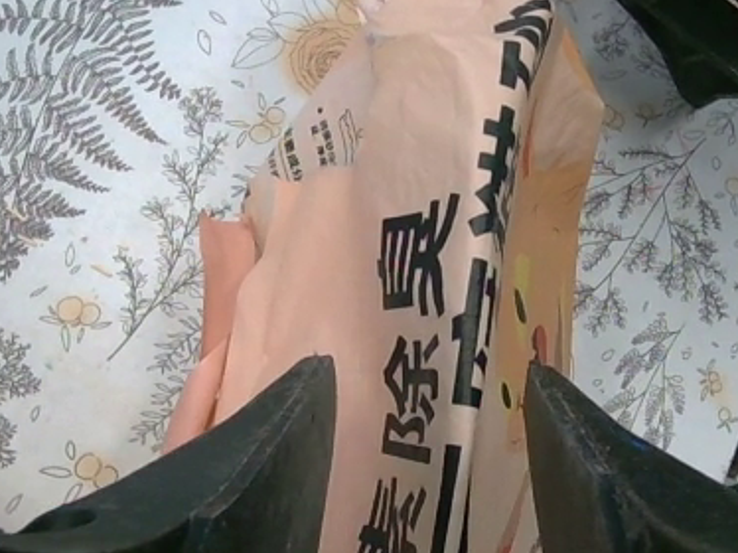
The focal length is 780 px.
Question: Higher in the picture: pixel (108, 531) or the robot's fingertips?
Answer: the robot's fingertips

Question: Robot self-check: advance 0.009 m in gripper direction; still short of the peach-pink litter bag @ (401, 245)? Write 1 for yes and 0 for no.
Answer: 1

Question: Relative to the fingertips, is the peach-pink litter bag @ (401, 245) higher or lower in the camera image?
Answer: higher

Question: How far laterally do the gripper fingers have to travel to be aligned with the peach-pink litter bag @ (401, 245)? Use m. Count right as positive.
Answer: -0.005

